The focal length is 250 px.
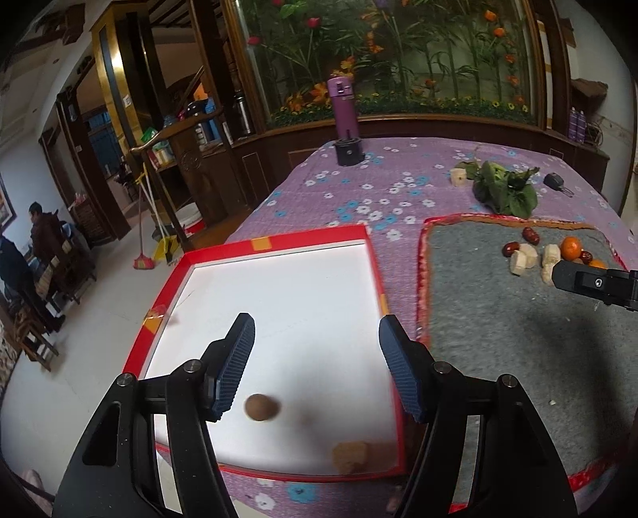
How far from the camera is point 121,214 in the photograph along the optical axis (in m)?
2.746

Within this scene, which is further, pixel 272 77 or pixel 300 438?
pixel 272 77

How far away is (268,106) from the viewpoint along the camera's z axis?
1335mm

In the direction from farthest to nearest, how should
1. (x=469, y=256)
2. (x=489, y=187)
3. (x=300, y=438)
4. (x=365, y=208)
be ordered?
(x=365, y=208) → (x=489, y=187) → (x=469, y=256) → (x=300, y=438)

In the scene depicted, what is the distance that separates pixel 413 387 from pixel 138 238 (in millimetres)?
3379

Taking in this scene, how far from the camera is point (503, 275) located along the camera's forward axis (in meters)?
0.223

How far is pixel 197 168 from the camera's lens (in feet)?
3.119

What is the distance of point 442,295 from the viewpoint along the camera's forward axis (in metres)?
0.228

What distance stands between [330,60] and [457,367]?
1.509 m

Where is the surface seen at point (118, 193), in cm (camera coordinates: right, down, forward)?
(-374.6, -127.8, 343.1)

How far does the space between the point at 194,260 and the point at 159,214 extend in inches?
82.45

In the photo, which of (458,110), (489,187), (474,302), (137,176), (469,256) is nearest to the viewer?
(474,302)

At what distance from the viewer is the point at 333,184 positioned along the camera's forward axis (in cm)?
49.9

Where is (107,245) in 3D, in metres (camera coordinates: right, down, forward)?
(-3.194, -0.235, 2.753)

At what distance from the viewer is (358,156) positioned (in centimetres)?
56.2

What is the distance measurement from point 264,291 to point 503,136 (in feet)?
5.096

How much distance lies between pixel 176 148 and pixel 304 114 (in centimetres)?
79.5

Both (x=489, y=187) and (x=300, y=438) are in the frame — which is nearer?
(x=300, y=438)

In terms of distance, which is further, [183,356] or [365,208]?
[365,208]

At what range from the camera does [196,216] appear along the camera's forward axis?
1.614 meters

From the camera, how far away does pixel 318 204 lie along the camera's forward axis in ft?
1.444

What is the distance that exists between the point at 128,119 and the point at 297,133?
1.498 meters

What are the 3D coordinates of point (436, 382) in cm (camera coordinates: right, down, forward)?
(4.0, 4.0, 6.7)
